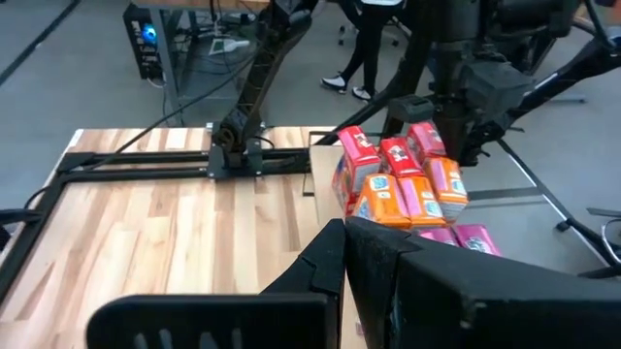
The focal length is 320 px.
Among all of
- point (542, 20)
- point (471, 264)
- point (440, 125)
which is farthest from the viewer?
point (440, 125)

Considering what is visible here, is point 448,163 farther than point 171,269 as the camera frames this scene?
No

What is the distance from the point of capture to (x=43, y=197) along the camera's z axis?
630mm

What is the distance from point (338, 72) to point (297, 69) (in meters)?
0.39

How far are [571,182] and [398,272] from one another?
2739 millimetres

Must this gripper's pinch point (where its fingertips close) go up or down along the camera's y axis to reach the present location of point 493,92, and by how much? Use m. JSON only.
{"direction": "up", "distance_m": 0.111}

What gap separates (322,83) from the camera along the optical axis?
280.0 centimetres

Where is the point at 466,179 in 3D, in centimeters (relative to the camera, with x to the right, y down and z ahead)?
(99.8, 1.5, 205.2)

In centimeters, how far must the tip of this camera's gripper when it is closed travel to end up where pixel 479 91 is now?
31.9

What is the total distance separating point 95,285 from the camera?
537mm

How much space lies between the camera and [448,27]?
0.36 metres

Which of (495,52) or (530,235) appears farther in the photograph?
(530,235)

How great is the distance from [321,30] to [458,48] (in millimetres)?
3756

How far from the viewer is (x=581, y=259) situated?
168.2 centimetres

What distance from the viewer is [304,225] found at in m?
0.68

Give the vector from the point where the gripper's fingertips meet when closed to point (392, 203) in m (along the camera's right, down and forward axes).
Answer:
(0.084, 0.012, 0.267)

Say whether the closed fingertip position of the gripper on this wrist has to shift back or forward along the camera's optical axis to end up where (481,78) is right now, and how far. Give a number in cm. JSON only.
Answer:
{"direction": "forward", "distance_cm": 23.5}

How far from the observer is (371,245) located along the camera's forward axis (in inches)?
3.02

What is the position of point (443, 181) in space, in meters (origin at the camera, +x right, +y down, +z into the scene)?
(0.171, 0.006, 0.412)

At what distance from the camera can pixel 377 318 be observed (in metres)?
0.07

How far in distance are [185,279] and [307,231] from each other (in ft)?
0.82

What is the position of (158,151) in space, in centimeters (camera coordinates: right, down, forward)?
(-38.8, -6.5, 78.3)

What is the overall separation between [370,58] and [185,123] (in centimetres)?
138.6

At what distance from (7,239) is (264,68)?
588 millimetres

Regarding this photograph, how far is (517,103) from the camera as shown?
345mm

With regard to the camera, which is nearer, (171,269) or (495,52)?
(495,52)

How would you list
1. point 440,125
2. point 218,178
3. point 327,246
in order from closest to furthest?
point 327,246
point 440,125
point 218,178
